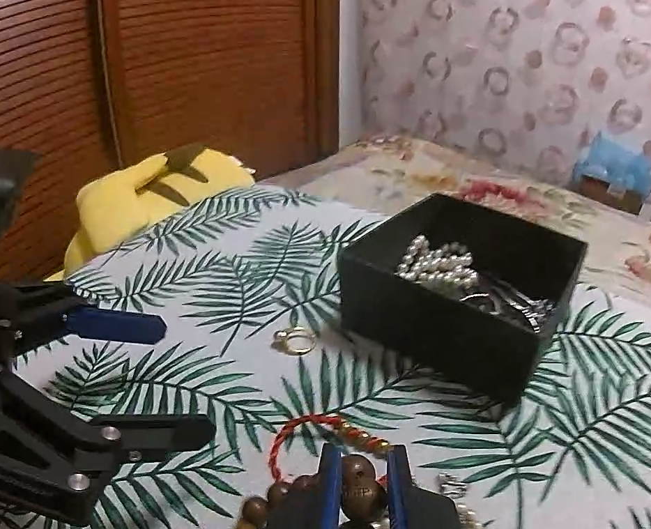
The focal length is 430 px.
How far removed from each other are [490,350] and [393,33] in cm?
224.9

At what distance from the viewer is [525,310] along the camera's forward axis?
0.880 ft

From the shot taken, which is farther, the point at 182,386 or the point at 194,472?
the point at 182,386

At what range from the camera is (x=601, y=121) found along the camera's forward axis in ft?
5.379

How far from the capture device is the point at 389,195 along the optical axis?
1166 mm

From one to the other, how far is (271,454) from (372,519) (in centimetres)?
11.2

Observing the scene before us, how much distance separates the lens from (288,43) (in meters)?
1.223

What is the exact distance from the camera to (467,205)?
1.052 feet

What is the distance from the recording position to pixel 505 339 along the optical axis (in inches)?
7.86

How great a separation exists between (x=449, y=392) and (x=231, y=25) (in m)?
1.133

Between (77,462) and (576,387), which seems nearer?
(77,462)

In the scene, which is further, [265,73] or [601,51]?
[601,51]

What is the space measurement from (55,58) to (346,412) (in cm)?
93.6

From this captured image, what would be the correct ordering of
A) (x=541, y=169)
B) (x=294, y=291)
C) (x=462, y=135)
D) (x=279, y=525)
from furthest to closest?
1. (x=462, y=135)
2. (x=541, y=169)
3. (x=294, y=291)
4. (x=279, y=525)

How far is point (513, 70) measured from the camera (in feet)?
5.853

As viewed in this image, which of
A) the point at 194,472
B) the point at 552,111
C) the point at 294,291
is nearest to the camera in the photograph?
the point at 194,472

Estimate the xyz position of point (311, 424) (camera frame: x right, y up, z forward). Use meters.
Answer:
(-0.008, -0.085, 0.218)

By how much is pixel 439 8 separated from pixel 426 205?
2.025m

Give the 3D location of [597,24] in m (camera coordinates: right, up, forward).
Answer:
(1.153, 1.176, 1.436)

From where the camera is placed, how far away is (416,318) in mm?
236

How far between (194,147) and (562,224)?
938mm

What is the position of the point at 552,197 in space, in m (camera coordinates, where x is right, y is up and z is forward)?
(0.693, 0.237, 1.202)

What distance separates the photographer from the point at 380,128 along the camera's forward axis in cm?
236.1
